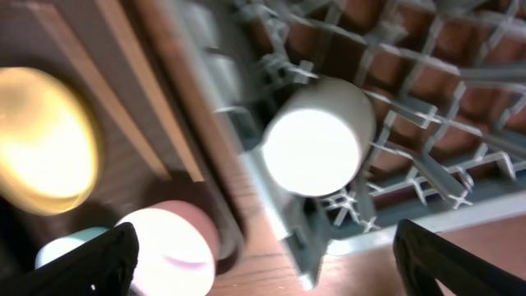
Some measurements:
how far in front of the tool tip is the yellow plate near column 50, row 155, along the approach
Measure in centimeters. Say it as you would aloud. -> Twenty-four centimetres
how far in front of the tool tip is the white cup near column 320, row 130, along the approach
Measure in centimeters. Say it as you would aloud. -> Seven centimetres
I'm trying to aim at the white cup near column 320, row 130 — tell me the sideways and up/down shift. Measure in centimeters. Say it as you would aloud. -> Three centimetres to the right and two centimetres up
Identify whether the yellow plate is left or right of the gripper in the image. -> Left
